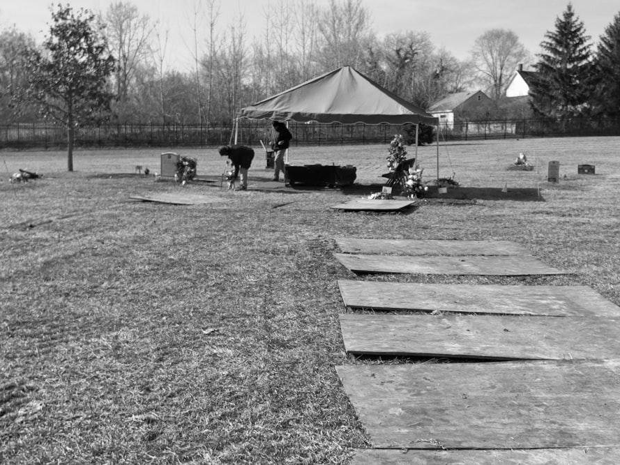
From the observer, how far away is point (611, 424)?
2.99 meters

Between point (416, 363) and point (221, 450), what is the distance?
1449 mm

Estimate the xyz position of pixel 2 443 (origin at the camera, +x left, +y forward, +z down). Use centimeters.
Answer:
(133, 287, 91)

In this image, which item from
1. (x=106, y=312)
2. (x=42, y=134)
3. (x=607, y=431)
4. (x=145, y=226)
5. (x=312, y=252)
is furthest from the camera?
(x=42, y=134)

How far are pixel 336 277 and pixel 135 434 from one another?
3.36 metres

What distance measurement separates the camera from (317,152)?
3584 cm

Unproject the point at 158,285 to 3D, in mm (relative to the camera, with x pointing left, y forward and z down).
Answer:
(1300, 5689, 456)

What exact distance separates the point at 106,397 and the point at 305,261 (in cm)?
359

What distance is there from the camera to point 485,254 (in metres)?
7.22

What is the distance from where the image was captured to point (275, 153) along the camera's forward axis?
728 inches

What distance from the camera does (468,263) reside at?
22.1 feet

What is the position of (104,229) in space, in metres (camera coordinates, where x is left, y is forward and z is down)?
(2.71, 8.77, -0.05)

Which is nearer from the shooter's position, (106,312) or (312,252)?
(106,312)

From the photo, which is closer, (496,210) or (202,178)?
(496,210)

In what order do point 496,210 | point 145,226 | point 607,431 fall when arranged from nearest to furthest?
point 607,431
point 145,226
point 496,210

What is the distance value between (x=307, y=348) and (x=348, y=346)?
0.86 feet

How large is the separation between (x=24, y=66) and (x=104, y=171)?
3857 millimetres

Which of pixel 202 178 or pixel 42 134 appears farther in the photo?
pixel 42 134

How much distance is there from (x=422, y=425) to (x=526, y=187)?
13524mm

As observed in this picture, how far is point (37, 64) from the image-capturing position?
62.8 ft

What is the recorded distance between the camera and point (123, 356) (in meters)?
3.94

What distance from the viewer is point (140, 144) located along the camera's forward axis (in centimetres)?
4299

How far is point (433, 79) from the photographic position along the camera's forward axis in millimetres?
73110
